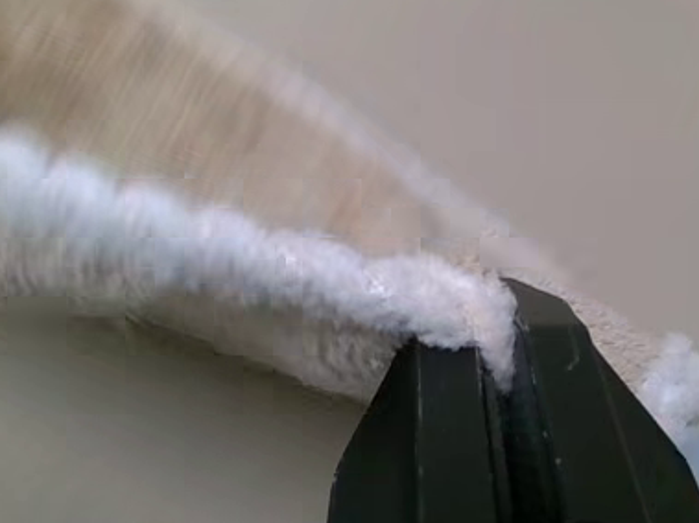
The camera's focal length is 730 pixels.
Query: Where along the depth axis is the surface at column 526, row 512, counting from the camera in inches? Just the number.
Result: 2.5
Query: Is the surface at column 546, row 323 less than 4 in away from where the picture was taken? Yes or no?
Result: yes
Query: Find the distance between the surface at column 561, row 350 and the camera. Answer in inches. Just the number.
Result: 2.9
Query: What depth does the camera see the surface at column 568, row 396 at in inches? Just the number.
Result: 2.7
